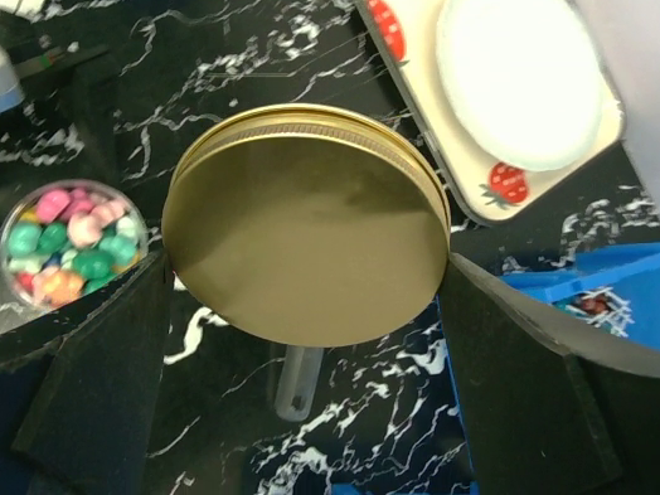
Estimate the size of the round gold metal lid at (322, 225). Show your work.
Physical span ≈ 7.7 cm
Opposite edges: (163, 217), (448, 232)
Apparent span = √((448 − 163)² + (232 − 217)²) = 285 px
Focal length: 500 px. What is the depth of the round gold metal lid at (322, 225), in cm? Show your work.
Distance from the camera = focal length × physical span / apparent span = 500 × 7.7 / 285 = 13.5 cm
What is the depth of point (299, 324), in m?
0.154
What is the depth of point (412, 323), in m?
0.442
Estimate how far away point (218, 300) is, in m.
0.151
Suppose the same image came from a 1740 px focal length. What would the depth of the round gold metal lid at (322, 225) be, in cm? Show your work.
Distance from the camera = focal length × physical span / apparent span = 1740 × 7.7 / 285 = 47.0 cm
